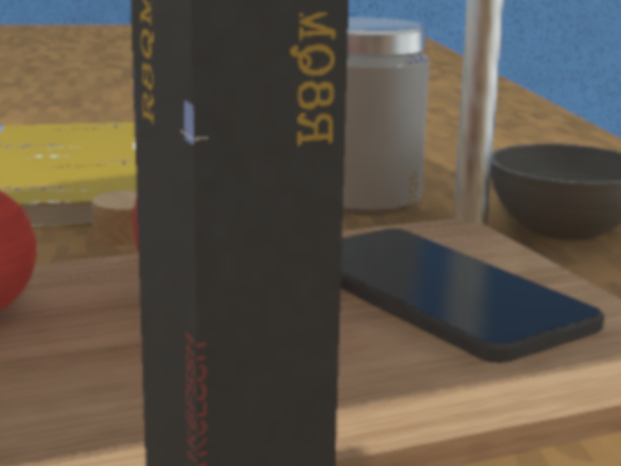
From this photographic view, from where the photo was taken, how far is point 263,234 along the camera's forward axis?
24.3cm

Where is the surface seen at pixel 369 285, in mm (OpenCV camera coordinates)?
(26, 23, 476)

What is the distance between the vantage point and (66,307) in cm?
46.7

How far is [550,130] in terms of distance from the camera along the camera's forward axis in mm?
880

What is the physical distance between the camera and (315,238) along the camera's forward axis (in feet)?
0.816

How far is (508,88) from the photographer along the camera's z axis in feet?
3.477

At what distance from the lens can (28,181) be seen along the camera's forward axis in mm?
646

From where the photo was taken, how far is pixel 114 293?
1.590 ft

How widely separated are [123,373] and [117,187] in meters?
0.249

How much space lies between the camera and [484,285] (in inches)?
18.83

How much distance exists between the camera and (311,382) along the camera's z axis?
26.0 centimetres

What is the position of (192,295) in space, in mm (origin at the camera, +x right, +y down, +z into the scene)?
(-26, 14, 242)

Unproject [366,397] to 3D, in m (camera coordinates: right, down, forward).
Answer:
(0.020, 0.060, 0.391)
